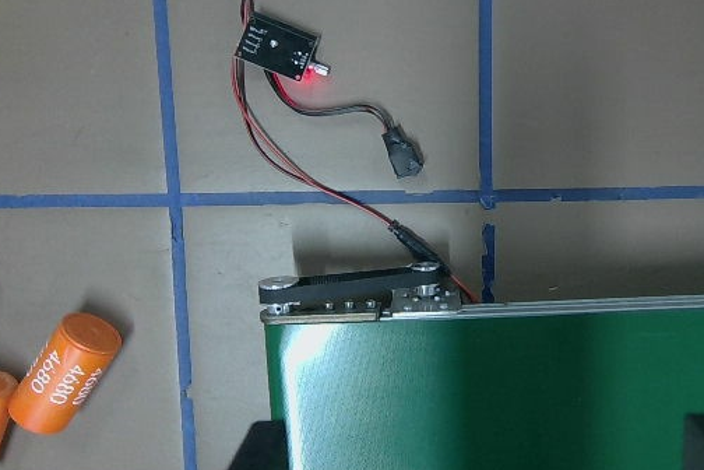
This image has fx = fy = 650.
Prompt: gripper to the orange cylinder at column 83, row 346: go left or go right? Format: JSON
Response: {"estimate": "left"}

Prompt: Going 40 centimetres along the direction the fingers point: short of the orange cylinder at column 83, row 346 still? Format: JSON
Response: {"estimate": false}

